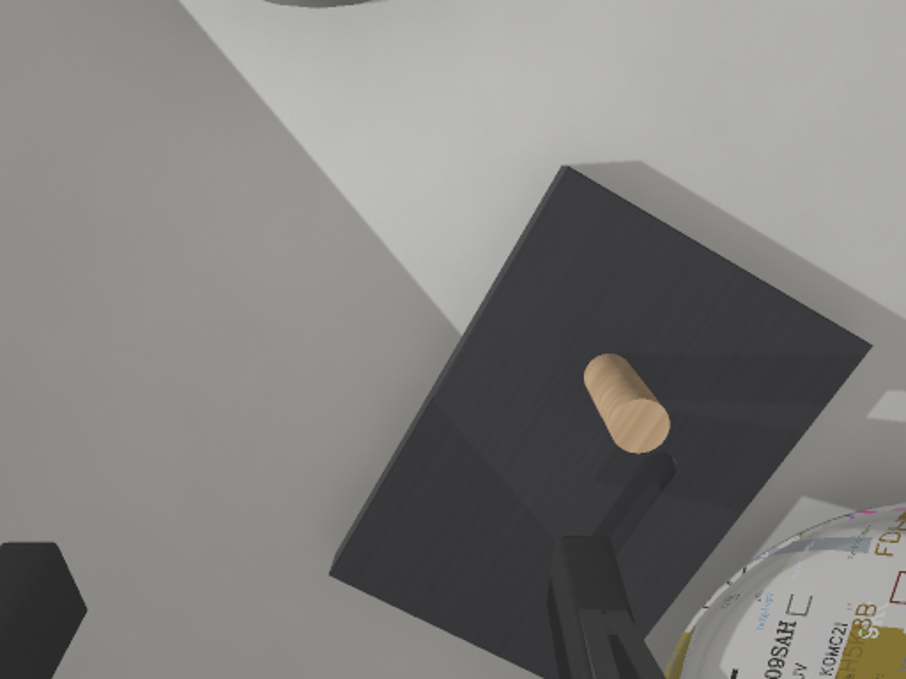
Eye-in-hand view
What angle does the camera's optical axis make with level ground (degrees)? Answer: 74
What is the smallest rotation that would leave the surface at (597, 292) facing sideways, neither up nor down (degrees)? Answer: 90
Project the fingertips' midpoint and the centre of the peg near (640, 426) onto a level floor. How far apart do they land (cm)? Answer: 6.5
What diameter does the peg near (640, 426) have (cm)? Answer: 1.2
